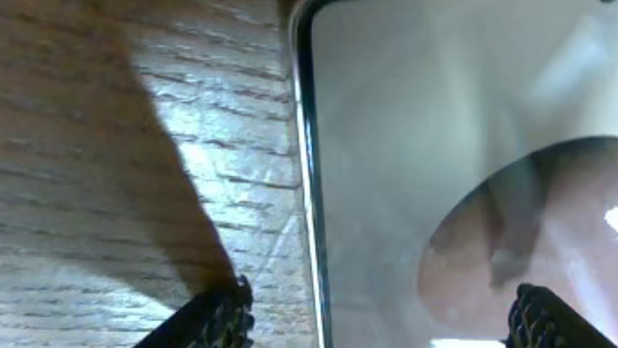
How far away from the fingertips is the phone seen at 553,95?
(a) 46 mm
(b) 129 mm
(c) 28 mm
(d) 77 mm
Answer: (a) 46 mm
